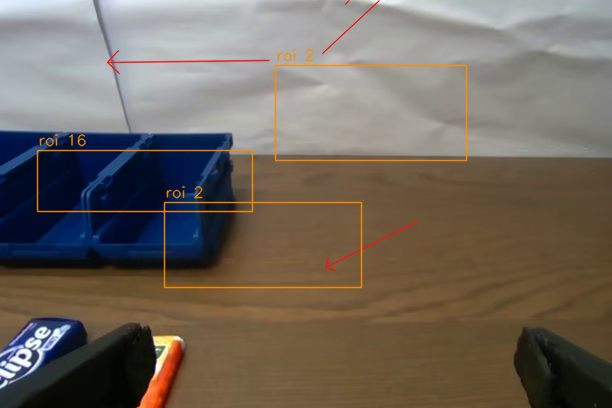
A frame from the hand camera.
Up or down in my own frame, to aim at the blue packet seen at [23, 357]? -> down
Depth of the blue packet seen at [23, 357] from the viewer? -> 25.2 cm
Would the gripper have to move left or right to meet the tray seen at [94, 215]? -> left
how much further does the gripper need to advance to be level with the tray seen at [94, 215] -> 22.1 cm
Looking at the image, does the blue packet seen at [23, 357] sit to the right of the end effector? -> no
